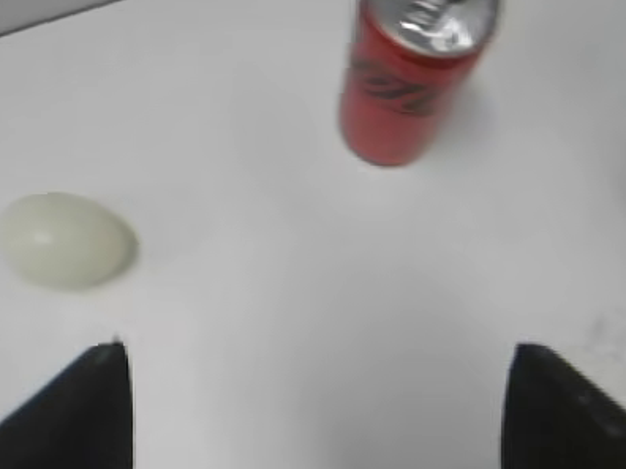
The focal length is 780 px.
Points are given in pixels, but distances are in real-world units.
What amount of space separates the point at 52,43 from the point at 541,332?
0.318 metres

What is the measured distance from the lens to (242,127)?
440 millimetres

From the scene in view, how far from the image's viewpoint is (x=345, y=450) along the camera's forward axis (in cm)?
40.8

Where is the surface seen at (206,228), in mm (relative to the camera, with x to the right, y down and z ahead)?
(-59, -4, 427)

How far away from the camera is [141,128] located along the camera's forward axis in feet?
1.430

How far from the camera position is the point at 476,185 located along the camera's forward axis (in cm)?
44.0

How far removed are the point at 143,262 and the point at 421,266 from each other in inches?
5.98

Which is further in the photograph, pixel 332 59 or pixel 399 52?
pixel 332 59

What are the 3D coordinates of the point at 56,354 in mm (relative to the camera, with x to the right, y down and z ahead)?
(-134, 62, 409)

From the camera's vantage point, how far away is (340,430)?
41.0cm

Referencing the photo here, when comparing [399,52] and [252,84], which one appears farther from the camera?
[252,84]

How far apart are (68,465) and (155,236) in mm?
337

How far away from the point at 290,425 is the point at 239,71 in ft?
0.654

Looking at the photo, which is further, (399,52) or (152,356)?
(152,356)

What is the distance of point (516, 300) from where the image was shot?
1.405 ft

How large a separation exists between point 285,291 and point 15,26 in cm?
22.0

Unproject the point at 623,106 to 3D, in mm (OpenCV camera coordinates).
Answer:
(181, -75, 456)

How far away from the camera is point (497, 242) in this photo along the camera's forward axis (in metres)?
0.434

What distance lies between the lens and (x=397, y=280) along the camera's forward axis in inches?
16.81

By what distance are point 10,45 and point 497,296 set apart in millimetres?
309

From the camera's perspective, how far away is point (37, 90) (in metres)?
0.437
